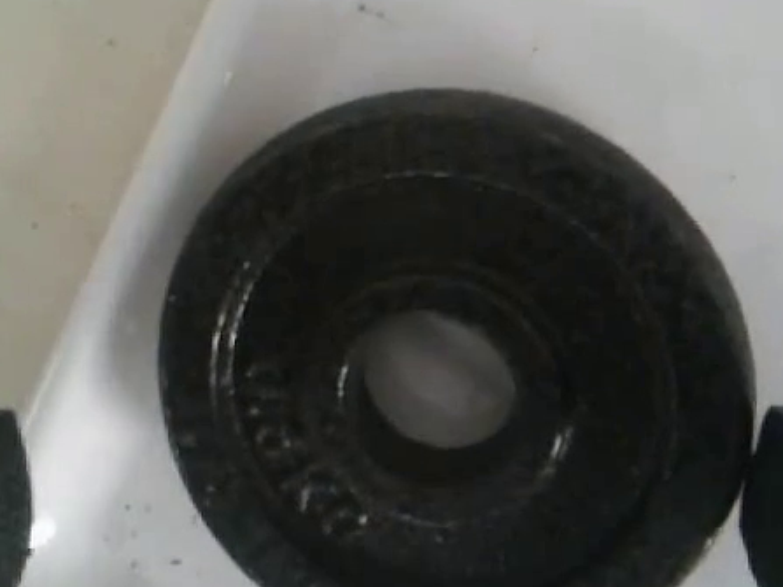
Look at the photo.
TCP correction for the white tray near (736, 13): right by 0.049 meters, up by 0.059 meters
